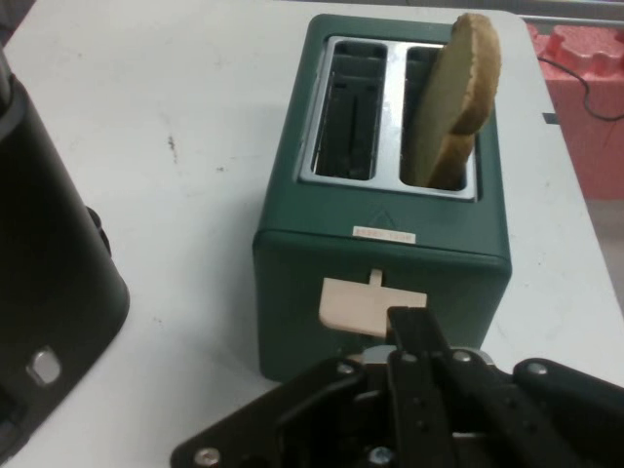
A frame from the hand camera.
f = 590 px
- Now find how far pixel x=350, y=227 is from the lever seen at x=370, y=303. Answer in a sentence.
- The lever seen at x=370, y=303 and pixel x=350, y=227 are 1.5 inches apart.
- The lever seen at x=370, y=303 and pixel x=307, y=364: which one is nearer to the camera? Answer in a sentence.
- Out of the lever seen at x=370, y=303 and pixel x=307, y=364, closest to the camera is the lever seen at x=370, y=303.
- So which is further, pixel x=577, y=54 or pixel x=277, y=248? Answer in a sentence.
- From the camera's viewpoint, the farther of pixel x=577, y=54 and pixel x=277, y=248 is pixel x=577, y=54.
- Where along the depth axis is pixel x=495, y=180, counting from the camera? Answer in a sentence.
- From the look of it, pixel x=495, y=180 is 12.4 inches from the camera.
- How far from pixel x=58, y=224 is pixel x=577, y=54? Answer in a sentence.
- distance from pixel x=577, y=54 to pixel x=58, y=224 is roughly 39.5 inches
- How far does pixel x=350, y=227 lie from the point of view of this shot? Answer in a sentence.
- In this image, the depth of pixel x=350, y=227 is roughly 11.3 inches.
- Is pixel x=58, y=224 less than 20 inches from the camera? Write 1 for yes and 0 for no.
- 1
- What's the camera's distance to pixel x=592, y=55? Answer in a sentence.
- The range from the camera to pixel x=592, y=55 is 41.7 inches.
